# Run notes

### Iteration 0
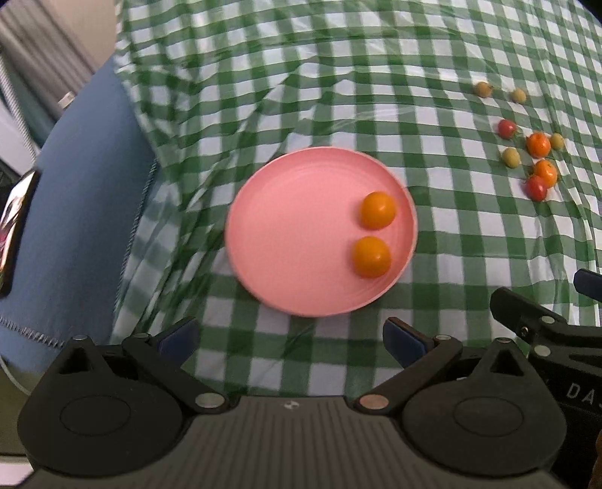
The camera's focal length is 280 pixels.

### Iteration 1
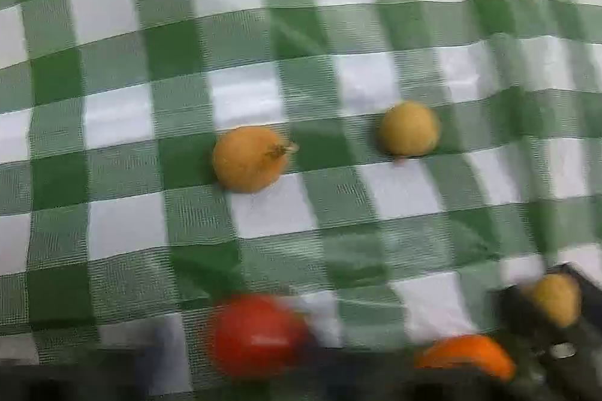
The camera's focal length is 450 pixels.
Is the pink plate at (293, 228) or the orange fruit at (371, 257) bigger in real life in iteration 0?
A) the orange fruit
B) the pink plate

B

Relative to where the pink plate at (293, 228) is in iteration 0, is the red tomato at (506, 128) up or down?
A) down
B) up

B

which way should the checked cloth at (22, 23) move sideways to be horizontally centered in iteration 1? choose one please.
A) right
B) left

A

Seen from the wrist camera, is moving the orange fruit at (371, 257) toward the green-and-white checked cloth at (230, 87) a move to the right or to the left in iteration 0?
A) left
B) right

A

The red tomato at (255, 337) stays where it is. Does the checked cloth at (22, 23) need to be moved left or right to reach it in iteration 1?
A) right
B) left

A

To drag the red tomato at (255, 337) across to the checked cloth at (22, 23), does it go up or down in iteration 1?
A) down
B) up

B

